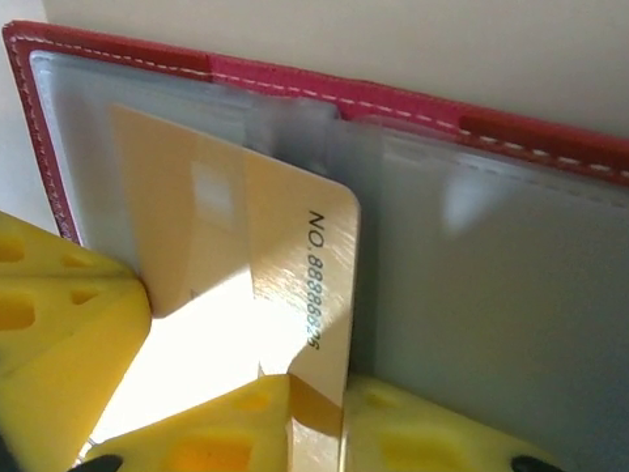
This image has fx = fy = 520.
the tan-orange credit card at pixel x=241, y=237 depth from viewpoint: 3.4 in
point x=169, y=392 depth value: 5.2 in
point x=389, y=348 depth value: 3.3 in
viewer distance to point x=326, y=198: 2.8 in
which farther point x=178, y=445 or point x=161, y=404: point x=161, y=404
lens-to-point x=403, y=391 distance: 3.3 in
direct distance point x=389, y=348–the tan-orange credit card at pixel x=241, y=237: 1.2 in
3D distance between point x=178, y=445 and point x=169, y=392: 2.5 in
